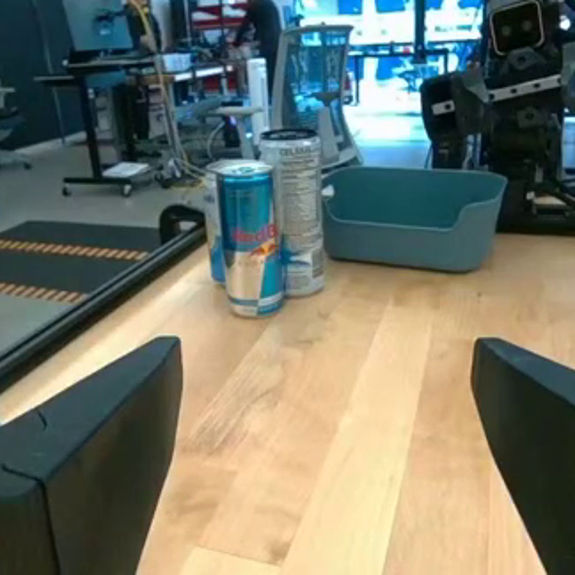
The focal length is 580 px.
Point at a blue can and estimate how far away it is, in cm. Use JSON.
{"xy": [244, 176], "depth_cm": 52.5}
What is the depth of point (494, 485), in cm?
34.4
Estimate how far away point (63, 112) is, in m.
4.829
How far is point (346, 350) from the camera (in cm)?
50.1
